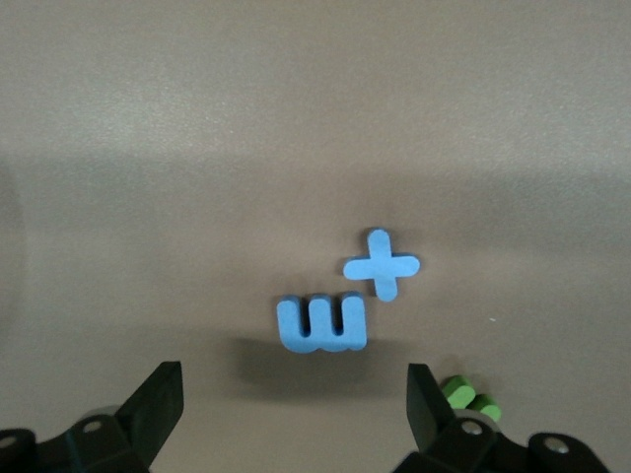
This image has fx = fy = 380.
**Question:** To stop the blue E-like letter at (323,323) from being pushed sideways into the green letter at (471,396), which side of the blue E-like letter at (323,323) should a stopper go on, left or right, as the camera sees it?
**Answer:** right

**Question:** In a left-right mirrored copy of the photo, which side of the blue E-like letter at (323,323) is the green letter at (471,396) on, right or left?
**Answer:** left

